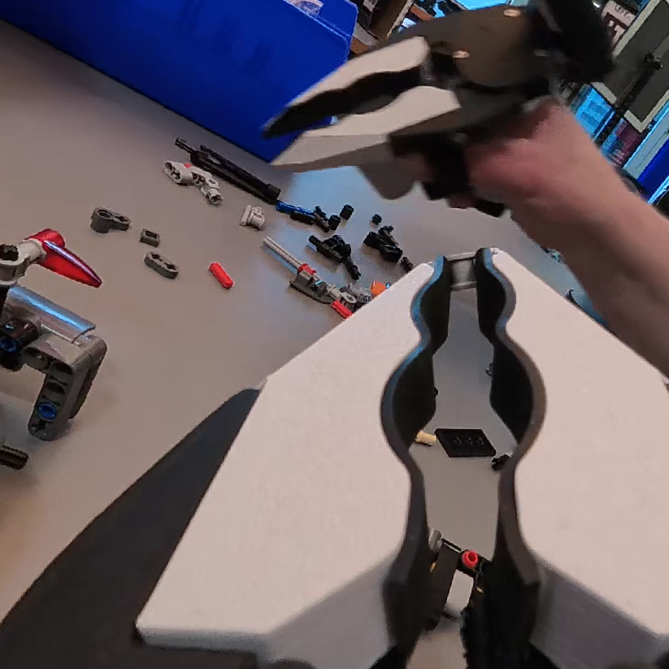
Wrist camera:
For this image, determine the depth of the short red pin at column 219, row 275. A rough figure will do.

About 33 cm.

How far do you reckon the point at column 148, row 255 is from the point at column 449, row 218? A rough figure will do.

Roughly 36 cm.

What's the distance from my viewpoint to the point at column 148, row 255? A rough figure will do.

31 cm.

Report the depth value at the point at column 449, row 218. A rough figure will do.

The camera is 61 cm from the point at column 449, row 218.

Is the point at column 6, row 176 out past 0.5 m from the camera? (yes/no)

no

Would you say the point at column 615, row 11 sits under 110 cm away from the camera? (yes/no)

no

